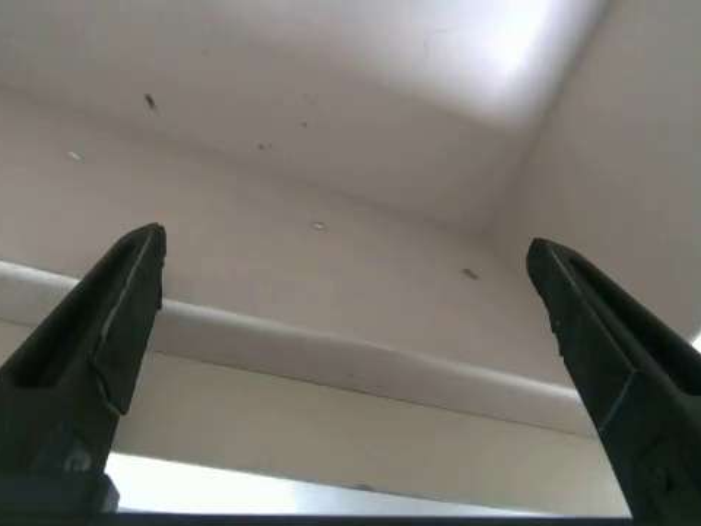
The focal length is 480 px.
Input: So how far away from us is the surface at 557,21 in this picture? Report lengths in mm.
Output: 240 mm
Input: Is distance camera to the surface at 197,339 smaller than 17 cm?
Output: yes
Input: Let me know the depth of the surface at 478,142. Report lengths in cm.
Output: 26.4 cm
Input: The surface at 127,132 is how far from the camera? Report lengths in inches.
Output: 8.6 in
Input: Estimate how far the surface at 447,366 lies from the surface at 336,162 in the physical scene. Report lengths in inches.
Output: 5.5 in
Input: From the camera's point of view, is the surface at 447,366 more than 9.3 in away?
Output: no
